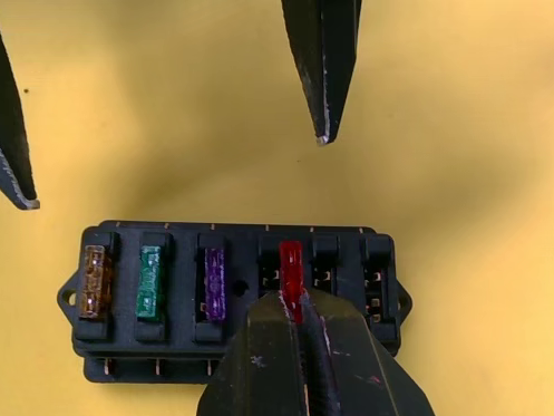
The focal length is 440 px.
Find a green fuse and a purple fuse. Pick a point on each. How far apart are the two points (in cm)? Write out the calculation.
Green fuse: pixel (148, 307), depth ≈ 11.9 cm
Purple fuse: pixel (215, 306), depth ≈ 12.1 cm
Offset in the image plane ≈ 1.8 cm
Depth offset = 12.1 − 11.9 = 0.2 cm
Total distance = √(offset in the image plane² + depth offset²) = √(1.8² + 0.2²) = 1.8 cm
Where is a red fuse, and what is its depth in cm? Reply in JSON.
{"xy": [290, 250], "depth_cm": 11.2}
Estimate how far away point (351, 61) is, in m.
0.104
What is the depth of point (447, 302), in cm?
14.3
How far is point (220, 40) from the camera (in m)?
0.169
